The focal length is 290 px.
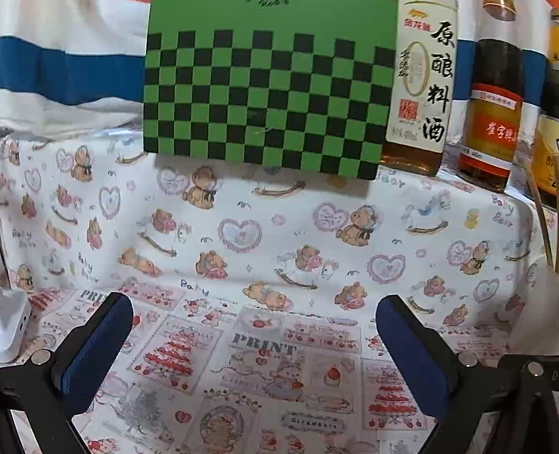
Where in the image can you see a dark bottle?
(492, 104)

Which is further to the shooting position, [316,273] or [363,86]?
[316,273]

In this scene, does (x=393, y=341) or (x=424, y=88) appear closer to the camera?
(x=393, y=341)

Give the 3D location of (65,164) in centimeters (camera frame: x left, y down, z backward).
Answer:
(21.5, -6.1, -22.9)

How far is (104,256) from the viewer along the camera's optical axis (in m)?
0.26

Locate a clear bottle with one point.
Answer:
(423,71)

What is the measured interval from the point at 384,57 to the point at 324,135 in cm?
6.8

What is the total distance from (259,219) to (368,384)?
0.16m

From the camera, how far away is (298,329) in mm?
251

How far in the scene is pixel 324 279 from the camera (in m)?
0.25

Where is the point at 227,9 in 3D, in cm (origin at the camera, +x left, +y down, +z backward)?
(3.0, -14.0, -14.7)

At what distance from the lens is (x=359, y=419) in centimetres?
16.7

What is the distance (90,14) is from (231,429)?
37.0cm

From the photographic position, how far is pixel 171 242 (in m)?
0.25

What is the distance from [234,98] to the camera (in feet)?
0.57

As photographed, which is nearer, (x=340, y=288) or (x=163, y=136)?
(x=163, y=136)

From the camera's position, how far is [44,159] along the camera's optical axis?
22.9cm

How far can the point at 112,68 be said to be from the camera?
0.720 ft

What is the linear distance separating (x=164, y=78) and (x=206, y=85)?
0.03m

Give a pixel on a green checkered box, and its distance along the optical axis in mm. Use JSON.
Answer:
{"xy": [268, 86], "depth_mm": 170}
